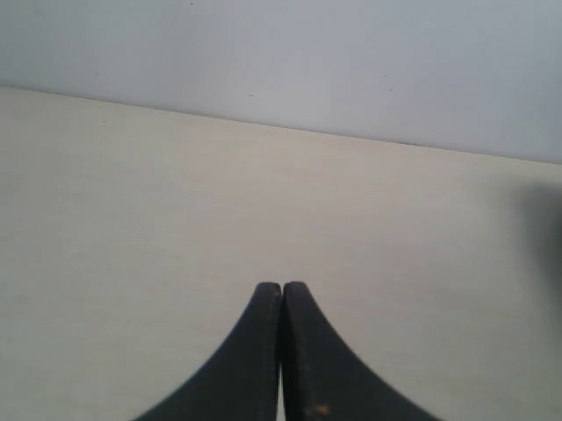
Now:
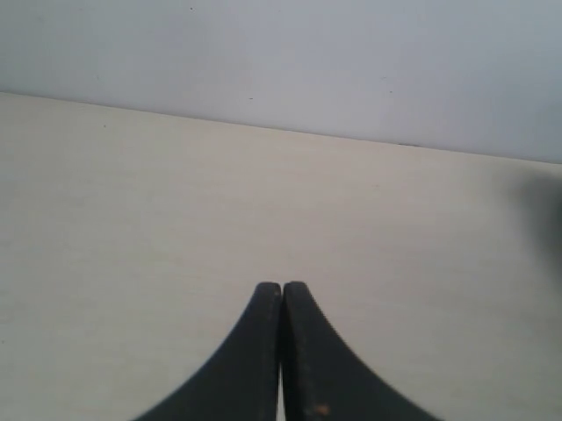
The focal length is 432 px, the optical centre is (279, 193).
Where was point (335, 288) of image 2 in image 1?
[333, 289]
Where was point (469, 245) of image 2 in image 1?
[467, 247]
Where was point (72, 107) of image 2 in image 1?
[72, 102]
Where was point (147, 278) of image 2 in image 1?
[144, 275]
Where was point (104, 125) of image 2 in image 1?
[103, 121]
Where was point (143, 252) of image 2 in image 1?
[141, 248]
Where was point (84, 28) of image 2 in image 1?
[86, 23]
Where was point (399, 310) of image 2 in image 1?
[397, 312]
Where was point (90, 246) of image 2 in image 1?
[88, 242]
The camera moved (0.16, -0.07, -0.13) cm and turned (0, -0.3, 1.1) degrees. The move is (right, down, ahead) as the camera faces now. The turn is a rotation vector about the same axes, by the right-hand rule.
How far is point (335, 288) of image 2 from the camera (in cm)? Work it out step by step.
Same point in image 1: (333, 289)
Lens distortion: small
Without the rotation = (333, 289) rotated by (0, 0.3, -1.1) degrees = (337, 288)
Parallax in x = 337 - 335 = 2 px, too small to triangulate
Estimated depth ≈ 40.0 cm
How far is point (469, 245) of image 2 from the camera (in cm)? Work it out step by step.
Same point in image 1: (467, 247)
Lens distortion: small
Without the rotation = (467, 247) rotated by (0, 0.3, -1.1) degrees = (471, 243)
Parallax in x = 471 - 469 = 2 px, too small to triangulate
Estimated depth ≈ 47.8 cm
